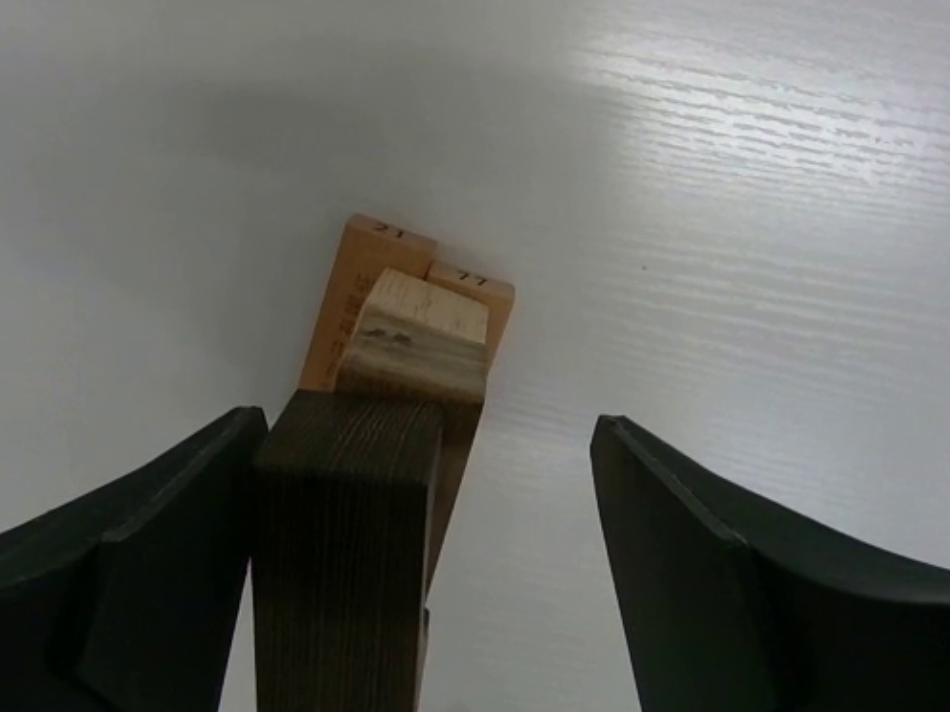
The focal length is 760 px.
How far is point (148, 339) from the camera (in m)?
0.233
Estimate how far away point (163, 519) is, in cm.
9.2
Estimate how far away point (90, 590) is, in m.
0.073
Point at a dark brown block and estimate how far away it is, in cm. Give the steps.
Position in the image: (343, 471)
Opposite edges: (253, 563), (424, 577)
Size in pixels = √((424 - 253)² + (577 - 563)²) = 172 px
Actual size ≈ 2.9 cm
Depth = focal length · actual size / size in pixels = 760 · 2.9 / 172 = 12.8 cm
